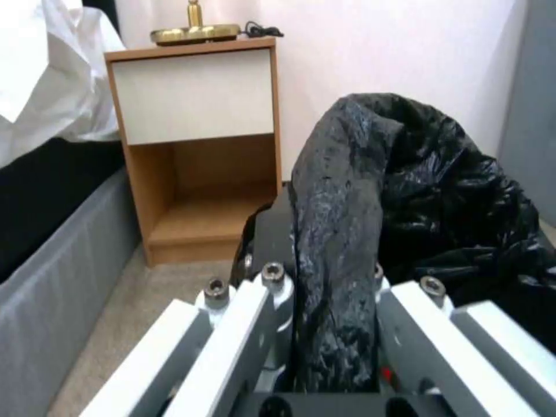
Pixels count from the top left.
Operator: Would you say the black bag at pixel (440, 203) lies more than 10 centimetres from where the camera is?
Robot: Yes
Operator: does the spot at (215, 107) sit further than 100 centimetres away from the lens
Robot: No
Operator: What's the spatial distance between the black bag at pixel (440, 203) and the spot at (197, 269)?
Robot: Close to 71.9 centimetres.
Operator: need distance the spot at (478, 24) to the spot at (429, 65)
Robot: 17.4 centimetres or so.
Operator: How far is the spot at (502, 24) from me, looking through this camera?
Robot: Looks like 93.8 centimetres.
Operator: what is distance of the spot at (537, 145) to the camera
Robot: It's about 88.7 centimetres away.
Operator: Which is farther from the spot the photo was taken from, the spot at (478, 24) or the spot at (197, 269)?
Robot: the spot at (478, 24)
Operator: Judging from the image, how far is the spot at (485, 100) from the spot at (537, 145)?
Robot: Approximately 20.3 centimetres.
